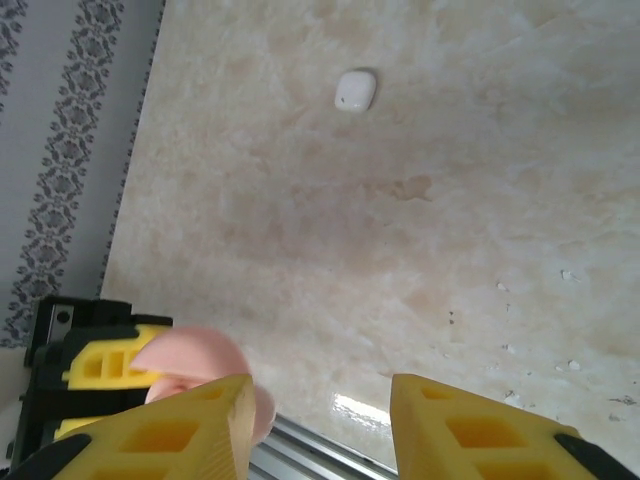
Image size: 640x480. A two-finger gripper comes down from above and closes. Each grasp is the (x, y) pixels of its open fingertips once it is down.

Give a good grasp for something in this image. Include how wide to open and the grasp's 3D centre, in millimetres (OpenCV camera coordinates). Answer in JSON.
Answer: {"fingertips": [[335, 112], [384, 79]], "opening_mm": 66, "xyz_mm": [44, -169, 448]}

